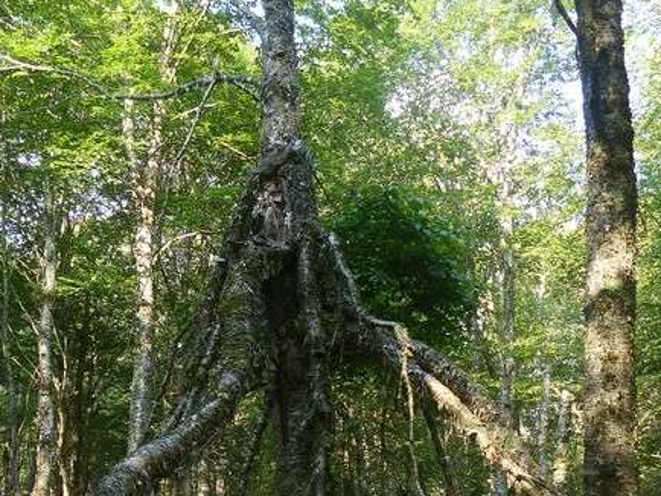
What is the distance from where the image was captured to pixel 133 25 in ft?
46.0

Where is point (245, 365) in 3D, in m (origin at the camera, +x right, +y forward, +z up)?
(-0.75, 6.44, -1.05)

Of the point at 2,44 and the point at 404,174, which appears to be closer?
the point at 2,44

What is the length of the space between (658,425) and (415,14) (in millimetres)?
17446

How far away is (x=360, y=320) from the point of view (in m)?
7.03

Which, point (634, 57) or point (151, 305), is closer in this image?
point (151, 305)

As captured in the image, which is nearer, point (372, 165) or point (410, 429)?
point (410, 429)

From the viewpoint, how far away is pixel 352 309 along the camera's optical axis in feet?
23.2

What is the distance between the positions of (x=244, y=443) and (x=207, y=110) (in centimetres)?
841

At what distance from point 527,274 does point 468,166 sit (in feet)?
16.7

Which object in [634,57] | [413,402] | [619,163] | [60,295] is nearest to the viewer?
[619,163]

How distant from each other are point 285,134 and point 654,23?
20.7m

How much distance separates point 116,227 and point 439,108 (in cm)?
1057

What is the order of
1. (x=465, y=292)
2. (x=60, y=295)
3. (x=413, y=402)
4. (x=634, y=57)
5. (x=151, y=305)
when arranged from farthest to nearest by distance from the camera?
(x=634, y=57)
(x=60, y=295)
(x=151, y=305)
(x=465, y=292)
(x=413, y=402)

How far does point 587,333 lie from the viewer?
16.5ft

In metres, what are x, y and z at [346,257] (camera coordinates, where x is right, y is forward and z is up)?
(0.22, 10.80, -0.16)

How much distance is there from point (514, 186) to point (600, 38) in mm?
16965

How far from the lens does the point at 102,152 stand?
14.5 meters

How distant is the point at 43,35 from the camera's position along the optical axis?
13.1m

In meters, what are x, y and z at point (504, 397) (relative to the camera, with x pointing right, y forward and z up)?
(4.14, 17.74, -3.61)

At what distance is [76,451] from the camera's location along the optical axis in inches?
833

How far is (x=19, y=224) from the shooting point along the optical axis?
1953 cm

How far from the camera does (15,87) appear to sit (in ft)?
54.5
